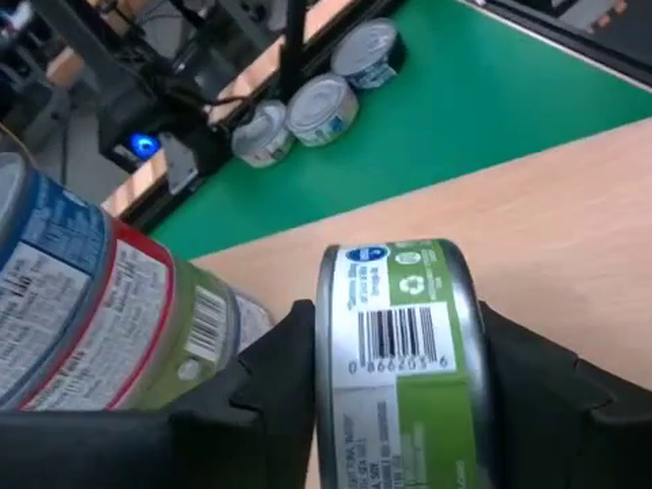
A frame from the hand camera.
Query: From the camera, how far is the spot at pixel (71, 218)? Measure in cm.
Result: 14.5 centimeters
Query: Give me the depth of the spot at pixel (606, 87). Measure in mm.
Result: 347 millimeters
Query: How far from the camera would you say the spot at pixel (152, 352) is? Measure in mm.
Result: 160 millimeters
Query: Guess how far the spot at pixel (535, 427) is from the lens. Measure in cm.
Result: 6.7 centimeters
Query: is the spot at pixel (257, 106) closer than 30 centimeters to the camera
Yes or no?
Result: no
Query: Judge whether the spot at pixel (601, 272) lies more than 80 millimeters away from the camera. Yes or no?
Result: yes
